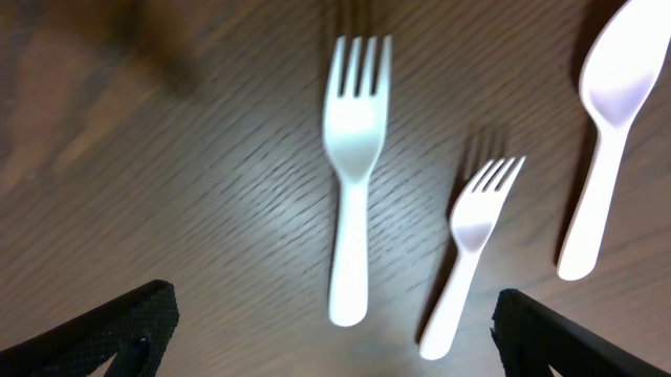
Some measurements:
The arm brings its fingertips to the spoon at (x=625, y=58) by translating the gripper 11.5 centimeters right, 6.2 centimeters up and 7.0 centimeters forward.
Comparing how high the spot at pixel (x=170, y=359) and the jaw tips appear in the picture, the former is lower.
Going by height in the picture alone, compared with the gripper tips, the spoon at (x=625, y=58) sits higher.
